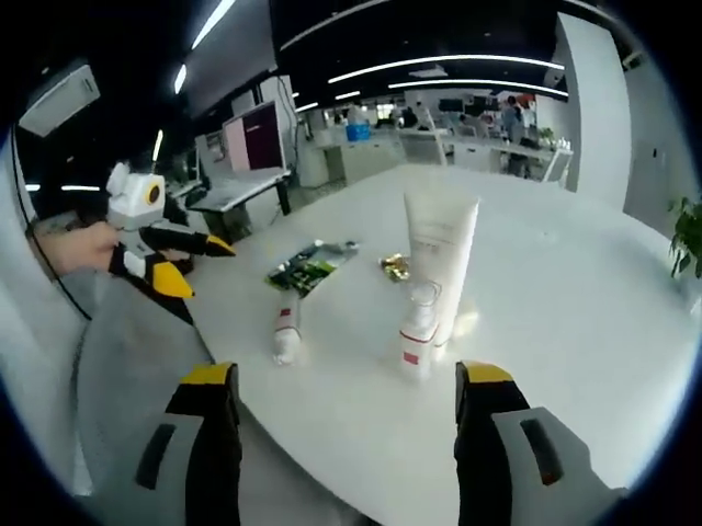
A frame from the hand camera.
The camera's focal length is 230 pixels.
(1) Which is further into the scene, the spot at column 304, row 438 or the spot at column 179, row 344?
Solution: the spot at column 179, row 344
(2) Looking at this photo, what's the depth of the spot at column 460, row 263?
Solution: 6.4in
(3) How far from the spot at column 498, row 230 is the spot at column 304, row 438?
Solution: 21.0in
